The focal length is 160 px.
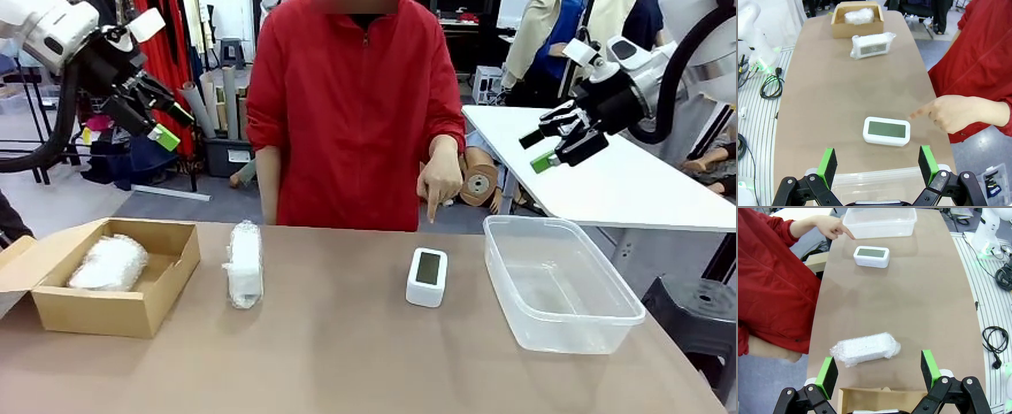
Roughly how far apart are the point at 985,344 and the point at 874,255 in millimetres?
598

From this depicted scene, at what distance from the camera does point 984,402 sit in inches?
2.64

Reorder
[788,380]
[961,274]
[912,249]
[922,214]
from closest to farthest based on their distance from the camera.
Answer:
1. [961,274]
2. [912,249]
3. [922,214]
4. [788,380]

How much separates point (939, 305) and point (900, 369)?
25.5cm

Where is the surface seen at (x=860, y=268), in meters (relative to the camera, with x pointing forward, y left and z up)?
(0.616, 0.067, 0.184)

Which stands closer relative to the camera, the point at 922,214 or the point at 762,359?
the point at 922,214

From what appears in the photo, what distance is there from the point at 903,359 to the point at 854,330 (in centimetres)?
18.3

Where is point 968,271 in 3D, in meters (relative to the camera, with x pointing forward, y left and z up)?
(0.708, -0.488, 0.221)

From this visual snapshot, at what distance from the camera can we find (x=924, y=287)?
0.545 m

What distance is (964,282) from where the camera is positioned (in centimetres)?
53.5

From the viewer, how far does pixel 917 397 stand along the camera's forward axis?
0.402 m

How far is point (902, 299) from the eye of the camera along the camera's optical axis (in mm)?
537

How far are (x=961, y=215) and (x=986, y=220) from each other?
2152 millimetres

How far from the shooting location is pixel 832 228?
0.465m

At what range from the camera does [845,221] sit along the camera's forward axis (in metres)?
0.608

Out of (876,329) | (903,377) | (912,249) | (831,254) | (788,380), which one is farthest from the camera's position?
(788,380)

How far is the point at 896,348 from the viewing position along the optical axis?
1.461ft

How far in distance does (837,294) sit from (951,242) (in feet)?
1.865

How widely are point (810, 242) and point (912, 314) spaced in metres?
2.297

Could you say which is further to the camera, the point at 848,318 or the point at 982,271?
the point at 982,271

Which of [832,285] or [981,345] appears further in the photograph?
[832,285]

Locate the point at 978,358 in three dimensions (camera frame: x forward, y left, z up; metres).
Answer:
(0.420, -0.334, -0.149)

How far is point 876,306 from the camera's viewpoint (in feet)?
1.765
